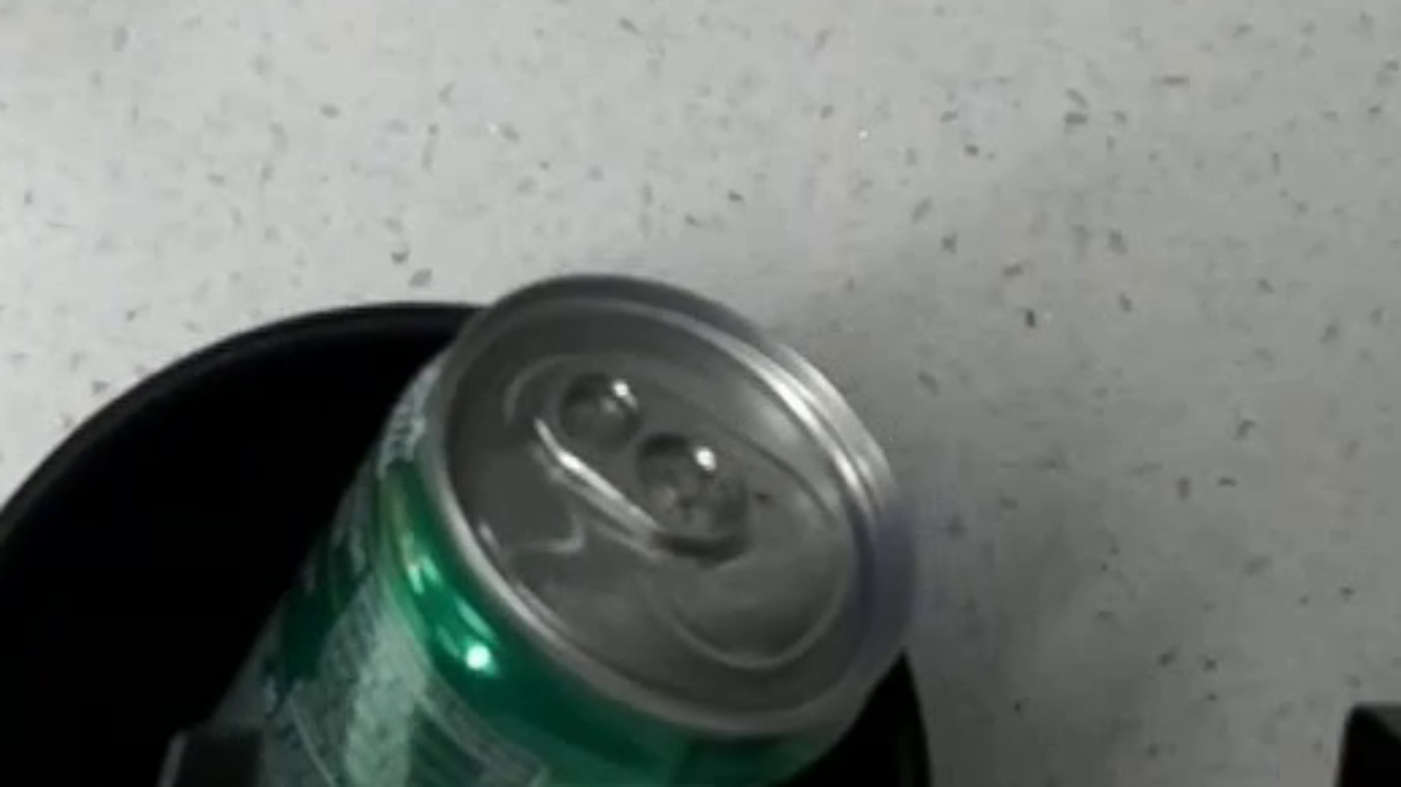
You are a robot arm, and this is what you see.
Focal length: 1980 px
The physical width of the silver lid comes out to 5.0 cm.
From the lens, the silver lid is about 18.1 cm away.
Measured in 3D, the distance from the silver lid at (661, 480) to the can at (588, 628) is 1.8 cm.
